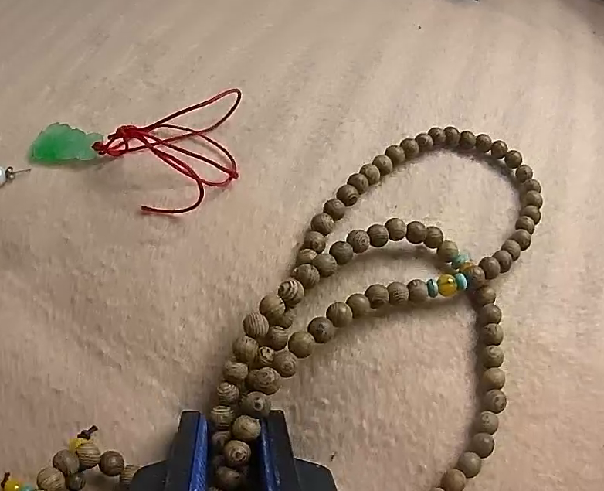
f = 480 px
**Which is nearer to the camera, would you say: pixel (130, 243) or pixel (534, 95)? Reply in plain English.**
Pixel (130, 243), it seems.

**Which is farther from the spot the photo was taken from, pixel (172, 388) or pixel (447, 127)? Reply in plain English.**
The farther one is pixel (447, 127).

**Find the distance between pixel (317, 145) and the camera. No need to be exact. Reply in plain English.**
Looks like 0.16 meters.

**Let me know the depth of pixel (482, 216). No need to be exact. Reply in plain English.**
Maybe 0.15 meters.

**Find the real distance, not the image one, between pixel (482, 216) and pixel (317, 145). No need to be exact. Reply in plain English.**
Estimated: 0.06 meters.

